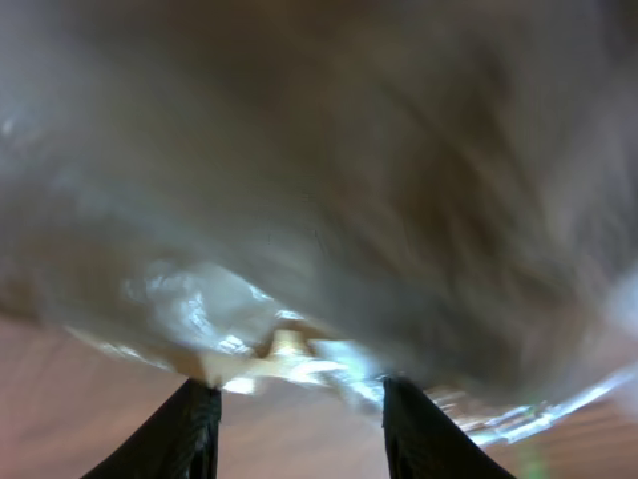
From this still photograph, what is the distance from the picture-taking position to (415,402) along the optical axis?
7.8cm

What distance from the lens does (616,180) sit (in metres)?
0.088

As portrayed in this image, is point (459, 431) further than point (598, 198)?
No

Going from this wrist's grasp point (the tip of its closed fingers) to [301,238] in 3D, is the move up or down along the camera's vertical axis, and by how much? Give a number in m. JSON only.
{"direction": "up", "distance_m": 0.035}

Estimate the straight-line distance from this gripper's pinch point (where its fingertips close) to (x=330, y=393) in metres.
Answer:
0.025

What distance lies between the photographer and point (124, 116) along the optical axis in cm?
7.6

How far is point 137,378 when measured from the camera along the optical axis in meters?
0.110

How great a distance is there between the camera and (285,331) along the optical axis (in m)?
0.103

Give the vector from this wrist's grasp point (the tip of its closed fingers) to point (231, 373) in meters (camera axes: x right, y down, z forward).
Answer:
(-0.021, 0.000, 0.016)

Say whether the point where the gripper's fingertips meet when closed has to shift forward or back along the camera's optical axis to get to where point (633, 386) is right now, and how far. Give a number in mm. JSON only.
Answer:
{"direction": "forward", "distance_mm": 27}

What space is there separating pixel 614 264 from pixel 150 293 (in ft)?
0.348

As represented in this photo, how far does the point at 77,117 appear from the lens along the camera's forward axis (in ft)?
0.247

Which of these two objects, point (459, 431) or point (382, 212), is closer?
point (459, 431)

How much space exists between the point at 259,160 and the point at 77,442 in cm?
11.1

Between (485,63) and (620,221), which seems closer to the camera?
(485,63)

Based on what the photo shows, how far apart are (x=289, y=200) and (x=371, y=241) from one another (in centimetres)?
2.0

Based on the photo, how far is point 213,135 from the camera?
0.259 feet

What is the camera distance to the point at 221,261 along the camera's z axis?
0.094 meters

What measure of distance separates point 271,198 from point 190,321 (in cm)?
3.7

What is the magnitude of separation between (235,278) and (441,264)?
0.046 m

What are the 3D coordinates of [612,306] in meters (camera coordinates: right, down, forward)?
(0.071, 0.016, 0.104)

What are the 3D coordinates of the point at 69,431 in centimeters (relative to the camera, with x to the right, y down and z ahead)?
(-7.4, 5.7, 12.7)

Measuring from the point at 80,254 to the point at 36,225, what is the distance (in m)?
0.010

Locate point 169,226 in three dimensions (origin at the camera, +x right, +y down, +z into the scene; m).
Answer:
(-0.031, -0.003, 0.089)

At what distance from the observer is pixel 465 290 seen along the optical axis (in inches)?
3.92
